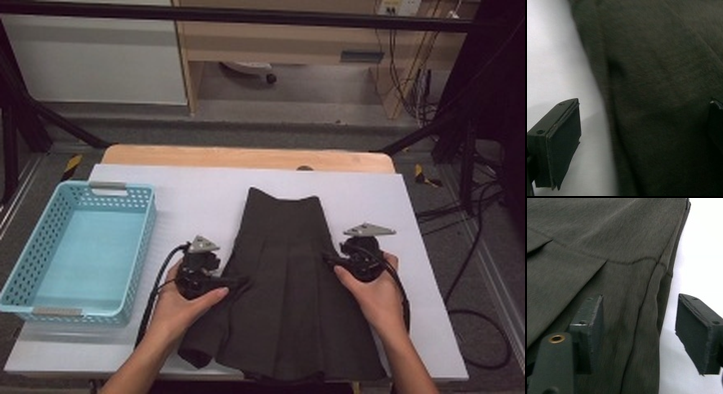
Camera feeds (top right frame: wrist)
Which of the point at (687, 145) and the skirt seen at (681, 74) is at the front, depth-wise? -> the point at (687, 145)
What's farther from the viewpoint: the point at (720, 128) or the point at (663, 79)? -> the point at (663, 79)
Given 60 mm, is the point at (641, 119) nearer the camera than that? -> no
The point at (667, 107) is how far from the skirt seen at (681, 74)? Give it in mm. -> 30 mm
